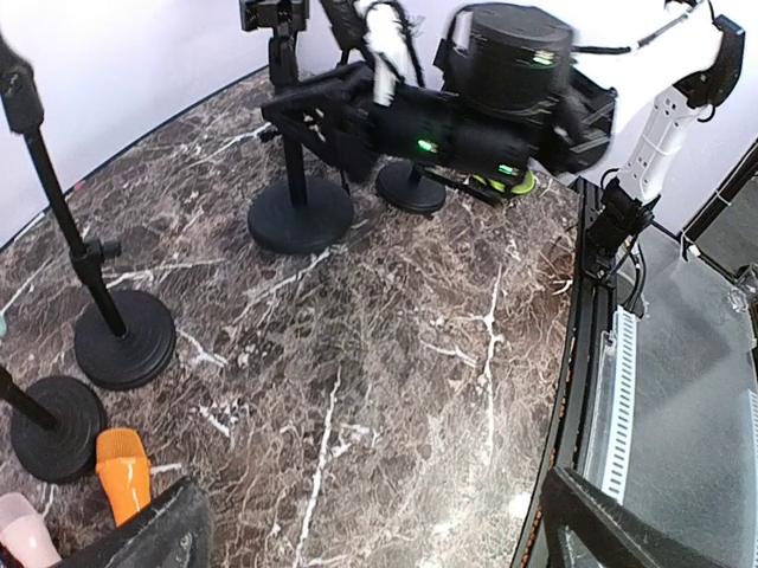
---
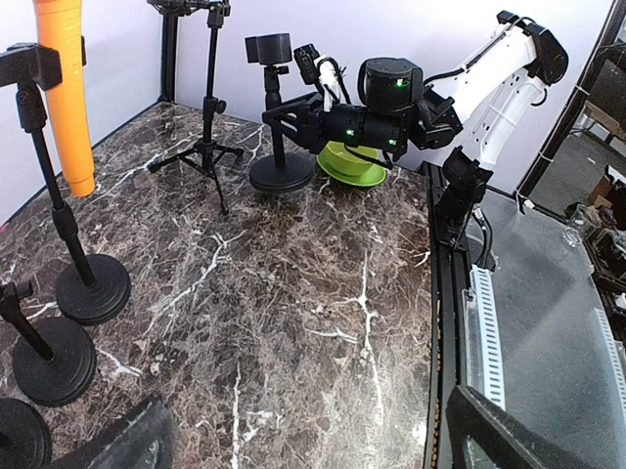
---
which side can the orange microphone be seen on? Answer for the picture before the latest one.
left
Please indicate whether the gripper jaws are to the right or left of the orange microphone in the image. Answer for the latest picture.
right
